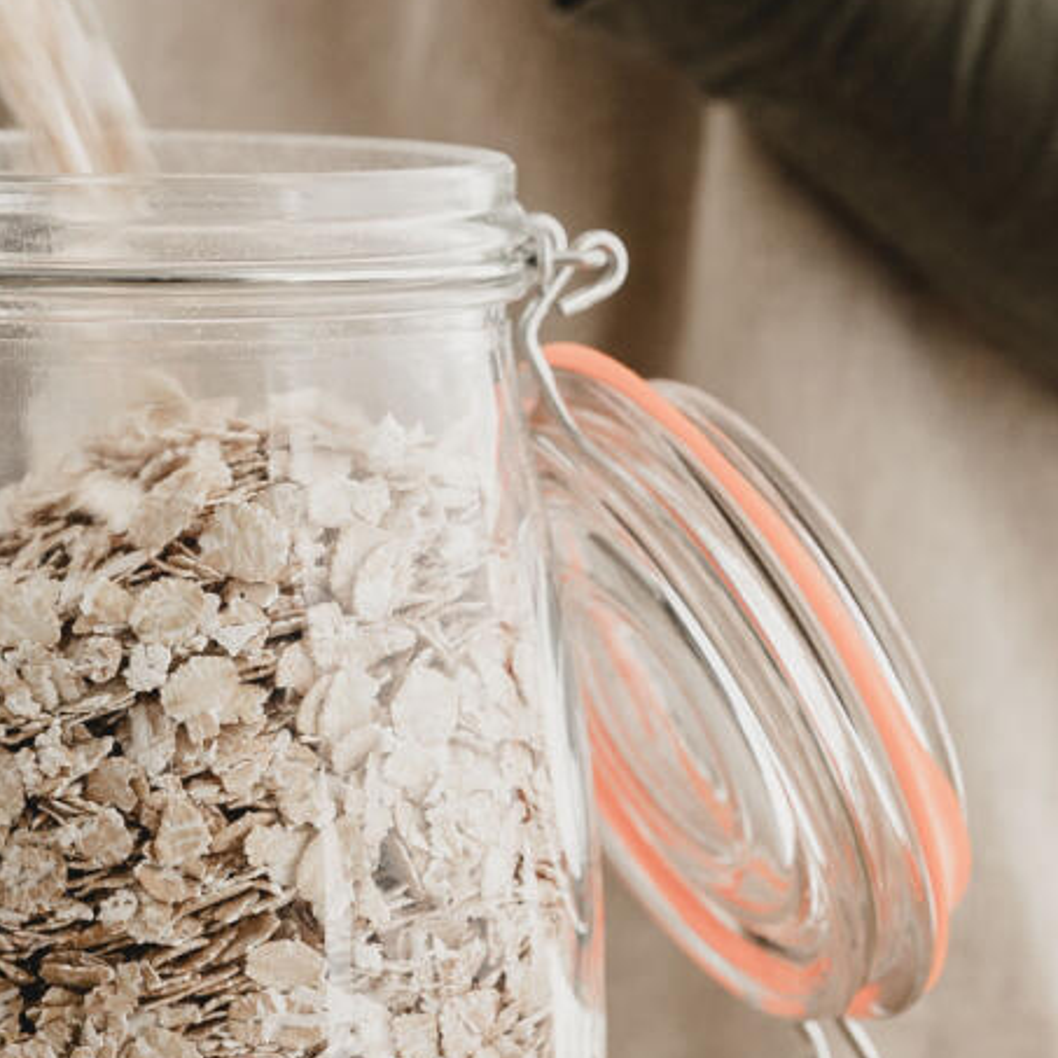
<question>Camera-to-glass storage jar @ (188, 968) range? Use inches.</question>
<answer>About 24.1 inches</answer>
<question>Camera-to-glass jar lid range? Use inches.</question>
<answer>About 26.3 inches</answer>
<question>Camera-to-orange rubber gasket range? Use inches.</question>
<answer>About 26.2 inches</answer>
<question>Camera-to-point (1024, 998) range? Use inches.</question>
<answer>About 36.6 inches</answer>
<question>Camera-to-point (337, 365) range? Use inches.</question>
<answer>About 25.4 inches</answer>
